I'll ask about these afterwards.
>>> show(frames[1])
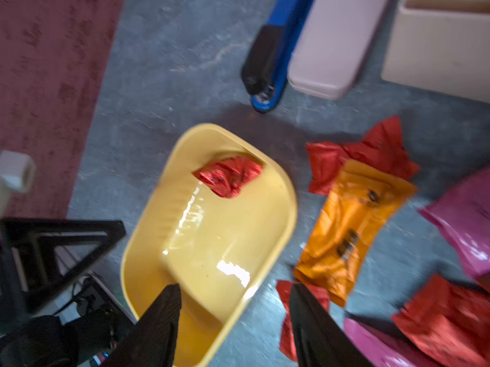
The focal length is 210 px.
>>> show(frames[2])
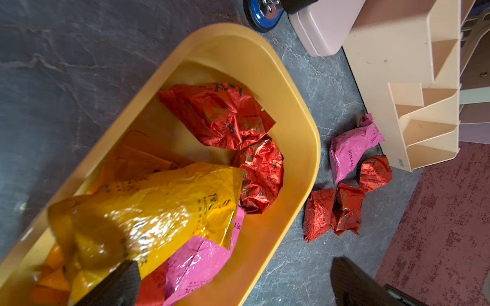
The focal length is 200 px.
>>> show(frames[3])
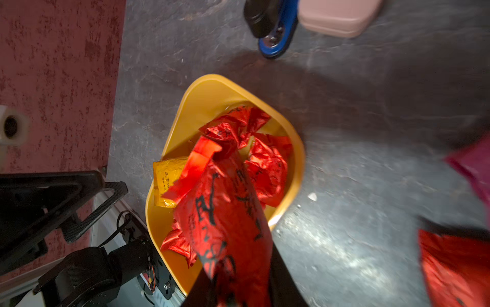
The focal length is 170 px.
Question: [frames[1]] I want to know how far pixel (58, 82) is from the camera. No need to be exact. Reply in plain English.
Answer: Pixel (58, 82) is at a depth of 425 mm.

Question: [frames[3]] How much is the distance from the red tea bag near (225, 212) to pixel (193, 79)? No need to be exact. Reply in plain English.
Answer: In the real scene, the red tea bag near (225, 212) and pixel (193, 79) are separated by 276 mm, point to point.

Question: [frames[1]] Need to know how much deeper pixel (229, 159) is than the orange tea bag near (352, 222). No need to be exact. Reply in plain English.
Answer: The extra depth of pixel (229, 159) over the orange tea bag near (352, 222) is 69 mm.

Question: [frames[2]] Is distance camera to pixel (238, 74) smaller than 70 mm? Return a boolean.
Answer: false

